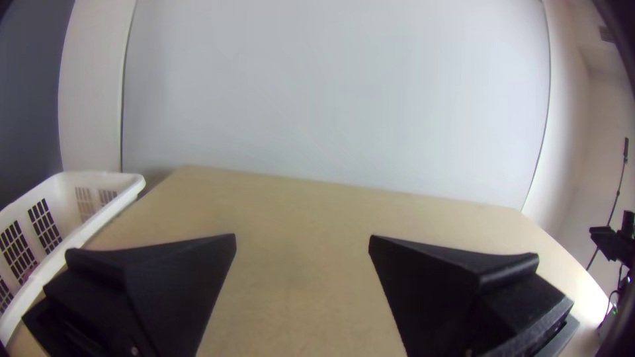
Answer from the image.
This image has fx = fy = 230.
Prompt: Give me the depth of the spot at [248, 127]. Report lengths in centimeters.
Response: The depth is 62.3 centimeters.

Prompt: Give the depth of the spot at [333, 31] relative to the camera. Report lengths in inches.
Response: 20.4 inches, roughly.

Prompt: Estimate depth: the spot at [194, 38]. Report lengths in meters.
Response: It's about 0.512 meters away.

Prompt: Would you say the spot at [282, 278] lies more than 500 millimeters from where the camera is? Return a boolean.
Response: false

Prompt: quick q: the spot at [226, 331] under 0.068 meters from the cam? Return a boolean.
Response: false

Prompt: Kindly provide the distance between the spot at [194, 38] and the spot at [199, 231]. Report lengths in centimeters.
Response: Around 55.7 centimeters, point to point.

